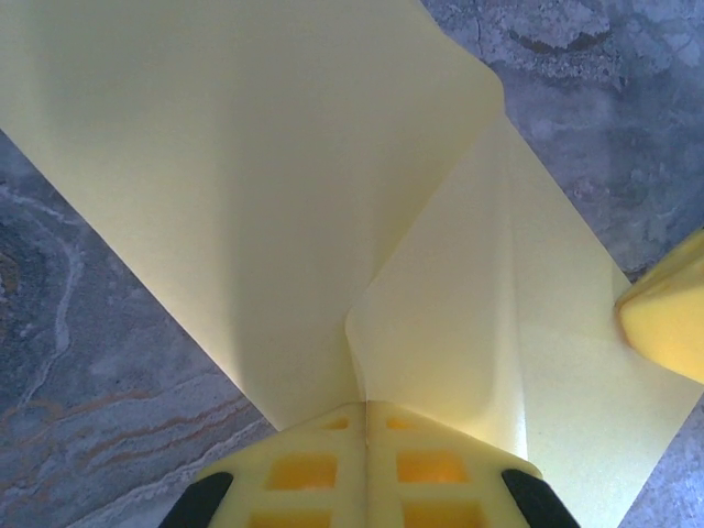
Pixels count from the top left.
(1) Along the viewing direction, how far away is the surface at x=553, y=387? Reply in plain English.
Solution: The surface at x=553, y=387 has a depth from the camera of 115 mm.
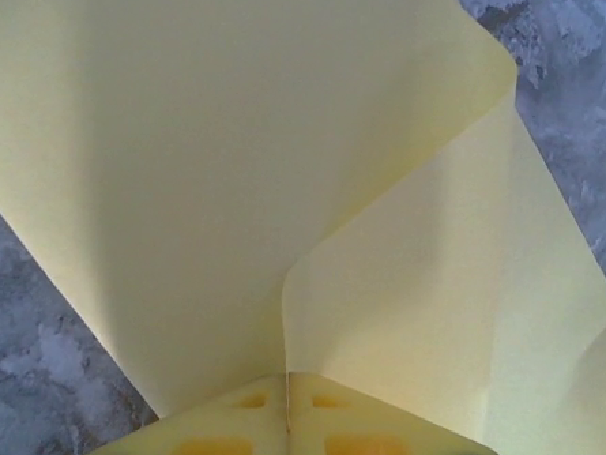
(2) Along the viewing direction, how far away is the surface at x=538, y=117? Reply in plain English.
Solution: The surface at x=538, y=117 has a depth from the camera of 126 mm.
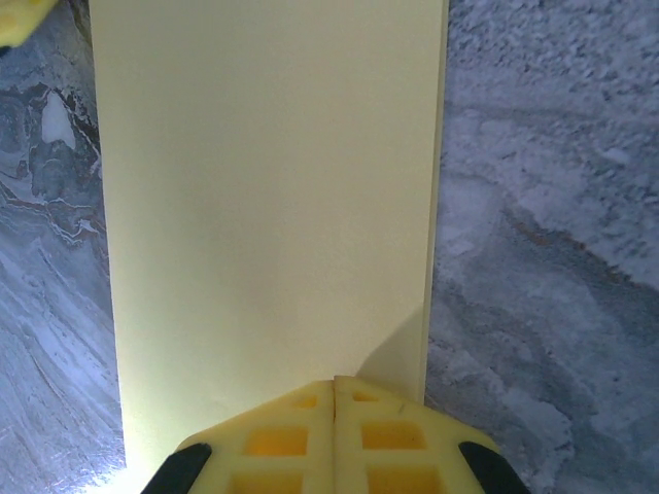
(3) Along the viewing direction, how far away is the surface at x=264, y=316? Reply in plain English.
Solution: The surface at x=264, y=316 has a depth from the camera of 103 mm.
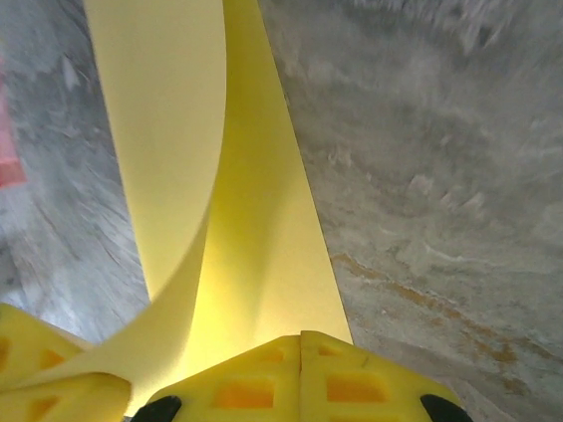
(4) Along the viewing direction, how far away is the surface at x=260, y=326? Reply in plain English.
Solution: The surface at x=260, y=326 has a depth from the camera of 144 mm.
